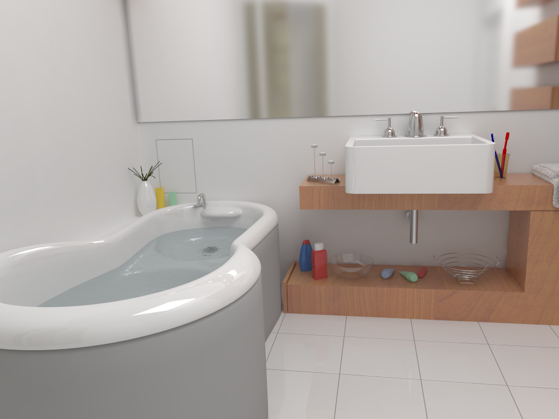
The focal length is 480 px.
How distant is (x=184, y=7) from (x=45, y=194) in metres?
1.33

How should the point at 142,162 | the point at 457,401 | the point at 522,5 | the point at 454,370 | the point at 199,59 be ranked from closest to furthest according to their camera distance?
the point at 457,401, the point at 454,370, the point at 522,5, the point at 199,59, the point at 142,162

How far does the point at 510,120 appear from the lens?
2.56 m

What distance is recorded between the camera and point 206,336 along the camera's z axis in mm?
1330

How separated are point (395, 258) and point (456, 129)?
31.8 inches

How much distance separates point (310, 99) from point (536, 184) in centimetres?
123

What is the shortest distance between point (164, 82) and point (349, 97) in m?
1.09

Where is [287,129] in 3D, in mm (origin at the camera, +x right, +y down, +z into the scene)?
(49, -463, 2783)

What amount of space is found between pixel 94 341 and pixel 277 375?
1067 mm

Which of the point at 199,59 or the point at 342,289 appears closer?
the point at 342,289

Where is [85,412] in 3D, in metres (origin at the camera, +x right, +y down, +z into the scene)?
(-0.49, 0.51, 1.21)

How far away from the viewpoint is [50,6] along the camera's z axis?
2.14 m

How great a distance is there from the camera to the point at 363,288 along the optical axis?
2.54 meters

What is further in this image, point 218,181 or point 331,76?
point 218,181

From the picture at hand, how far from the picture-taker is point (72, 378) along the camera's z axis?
1189 millimetres

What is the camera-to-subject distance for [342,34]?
102 inches

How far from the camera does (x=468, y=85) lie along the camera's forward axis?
100 inches

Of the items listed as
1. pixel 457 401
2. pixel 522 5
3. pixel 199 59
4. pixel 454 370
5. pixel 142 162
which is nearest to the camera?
pixel 457 401

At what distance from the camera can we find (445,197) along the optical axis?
2.36 metres

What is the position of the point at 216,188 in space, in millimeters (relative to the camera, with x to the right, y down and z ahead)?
(-381, -128, 2948)

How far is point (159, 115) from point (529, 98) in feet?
6.73

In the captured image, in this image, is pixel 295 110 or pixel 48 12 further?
pixel 295 110

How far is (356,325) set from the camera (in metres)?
2.48
